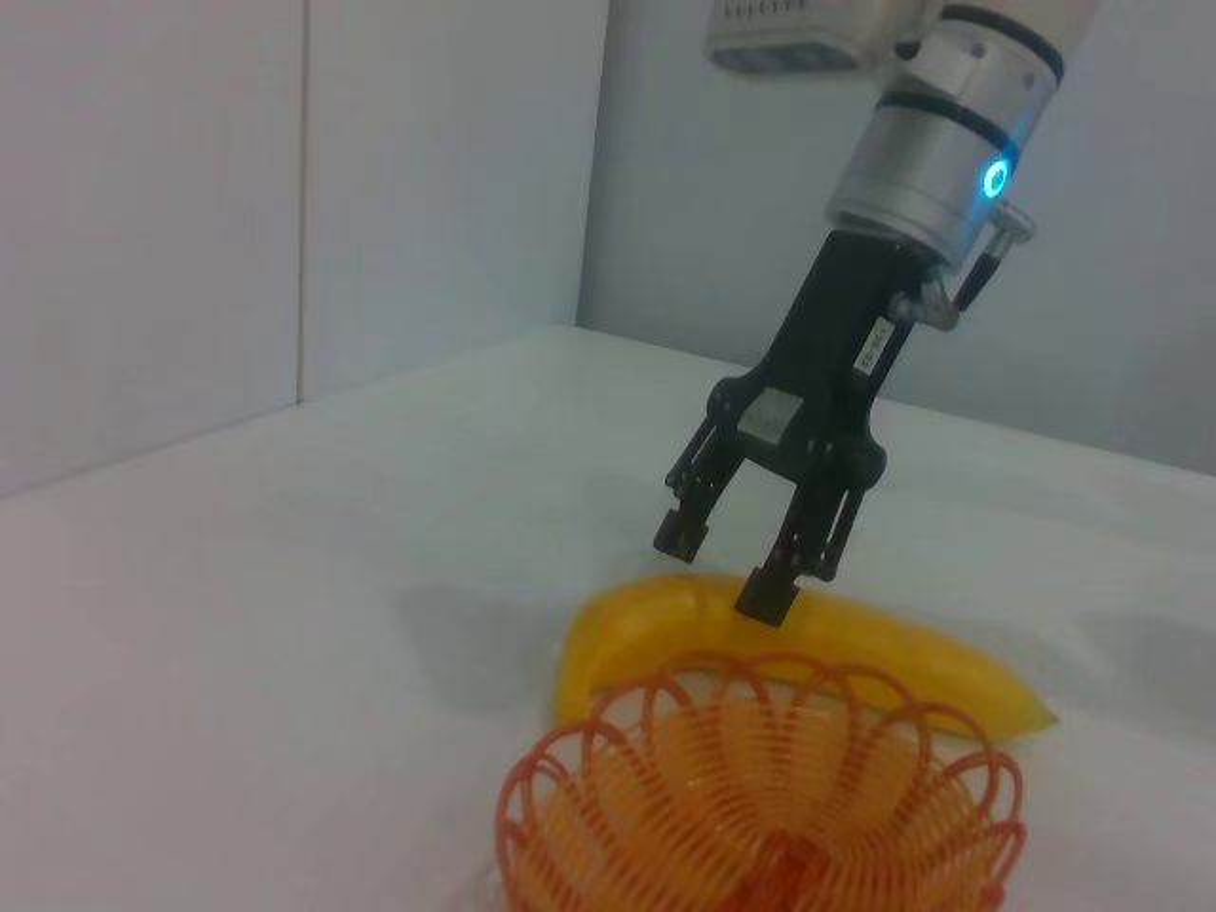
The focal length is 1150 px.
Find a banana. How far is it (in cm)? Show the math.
Position in the image: (893, 665)
Edge pixels: (563, 647), (996, 662)
Size in the image = √((996 - 563)² + (662 - 647)²) = 433 px
Actual size ≈ 17.6 cm
Depth = focal length · actual size / size in the image = 1150 · 17.6 / 433 = 46.7 cm
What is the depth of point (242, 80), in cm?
62.9
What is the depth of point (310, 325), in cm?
72.7
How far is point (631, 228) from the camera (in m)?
1.064
